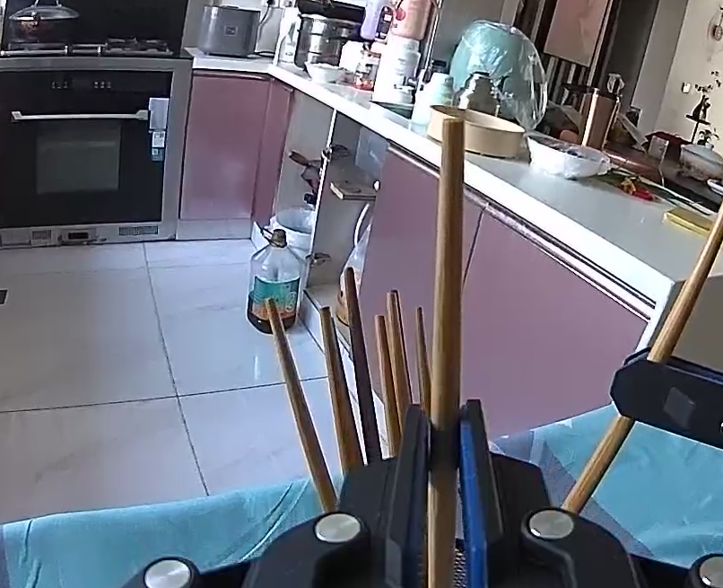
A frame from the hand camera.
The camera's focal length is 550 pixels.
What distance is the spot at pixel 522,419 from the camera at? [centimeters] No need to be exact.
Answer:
95 centimeters.
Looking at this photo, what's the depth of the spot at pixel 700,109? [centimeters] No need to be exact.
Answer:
383 centimeters.
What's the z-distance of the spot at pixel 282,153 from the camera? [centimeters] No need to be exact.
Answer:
210 centimeters.
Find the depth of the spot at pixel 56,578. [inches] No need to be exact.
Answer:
11 inches.
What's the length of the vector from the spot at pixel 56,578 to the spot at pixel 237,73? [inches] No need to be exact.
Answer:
83 inches.
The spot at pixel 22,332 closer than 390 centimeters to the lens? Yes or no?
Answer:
Yes.
